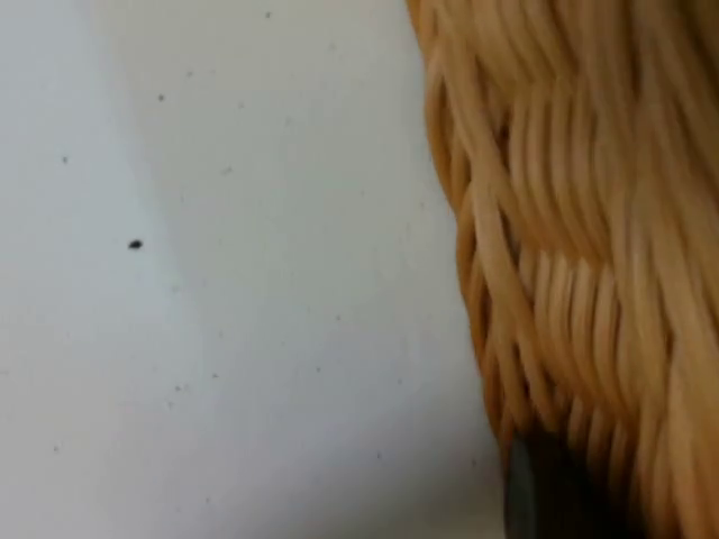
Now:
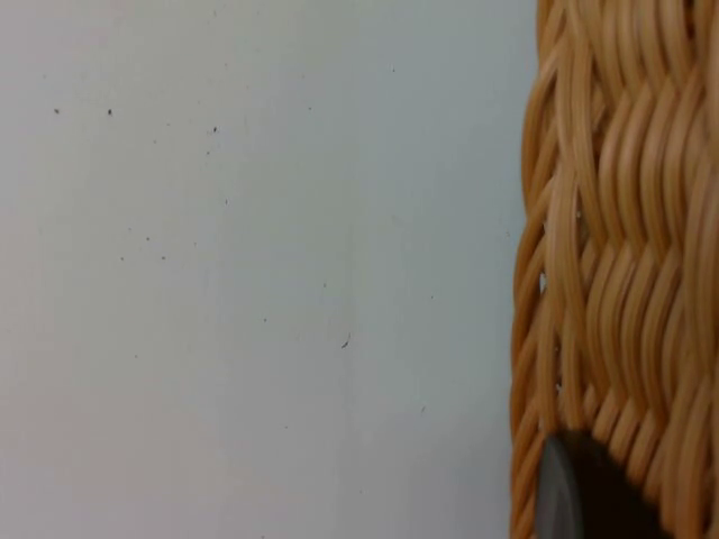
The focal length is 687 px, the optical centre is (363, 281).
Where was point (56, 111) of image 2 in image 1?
out of view
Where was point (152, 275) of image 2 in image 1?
out of view
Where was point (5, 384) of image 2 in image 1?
out of view
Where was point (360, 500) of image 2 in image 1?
out of view
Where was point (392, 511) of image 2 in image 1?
out of view
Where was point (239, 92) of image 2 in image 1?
out of view
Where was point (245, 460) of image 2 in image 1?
out of view
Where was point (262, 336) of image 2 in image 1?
out of view
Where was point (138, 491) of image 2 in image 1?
out of view
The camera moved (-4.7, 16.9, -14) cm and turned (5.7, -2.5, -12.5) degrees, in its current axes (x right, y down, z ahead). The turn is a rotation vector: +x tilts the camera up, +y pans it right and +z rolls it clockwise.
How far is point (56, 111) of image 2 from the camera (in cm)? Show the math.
Match in image 1: out of view, so can't triangulate
Depth by eye ~ 20.5 cm
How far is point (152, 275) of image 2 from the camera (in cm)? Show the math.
Match in image 1: out of view, so can't triangulate
Depth by eye ~ 22.3 cm
